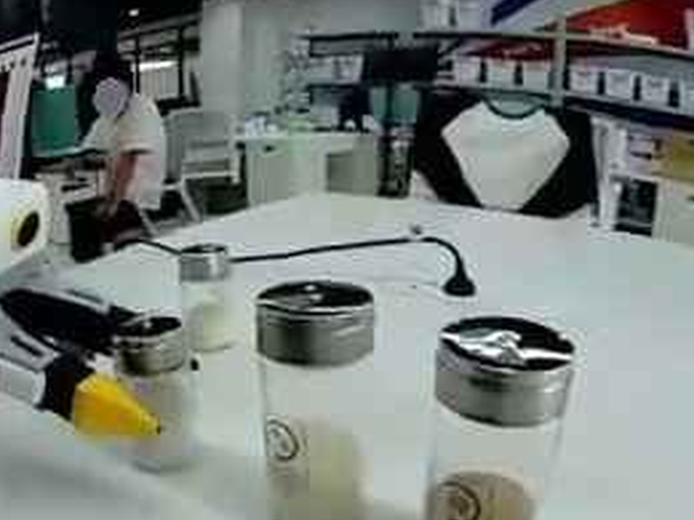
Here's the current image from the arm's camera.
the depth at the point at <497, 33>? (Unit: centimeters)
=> About 496.5 centimeters.
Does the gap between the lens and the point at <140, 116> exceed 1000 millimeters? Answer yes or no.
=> Yes
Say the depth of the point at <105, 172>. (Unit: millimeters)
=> I'd estimate 2376 millimeters.
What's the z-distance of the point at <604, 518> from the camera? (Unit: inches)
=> It's 10.5 inches away.
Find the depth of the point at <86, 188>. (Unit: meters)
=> About 2.363 meters.
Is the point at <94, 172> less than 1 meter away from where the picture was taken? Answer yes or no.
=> No
